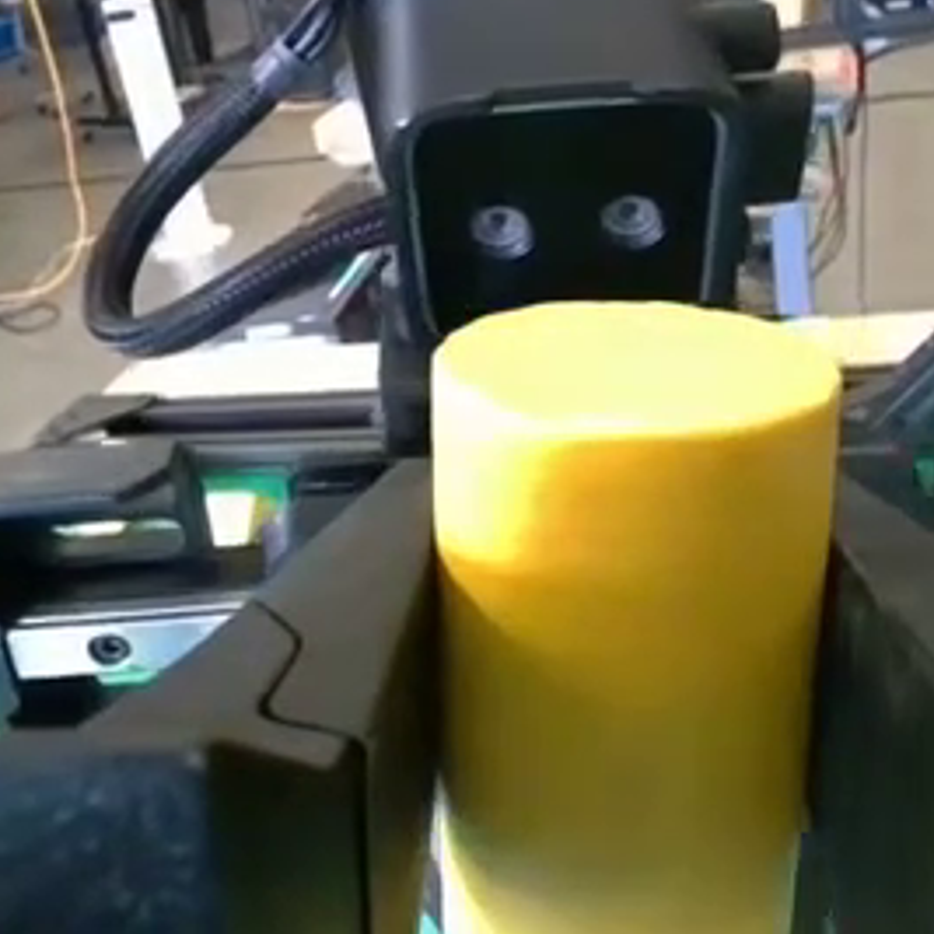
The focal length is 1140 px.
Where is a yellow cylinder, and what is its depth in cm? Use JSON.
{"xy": [638, 557], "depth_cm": 7.5}
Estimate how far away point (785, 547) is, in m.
0.078
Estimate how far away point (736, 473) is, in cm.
7.5
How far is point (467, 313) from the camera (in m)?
0.162
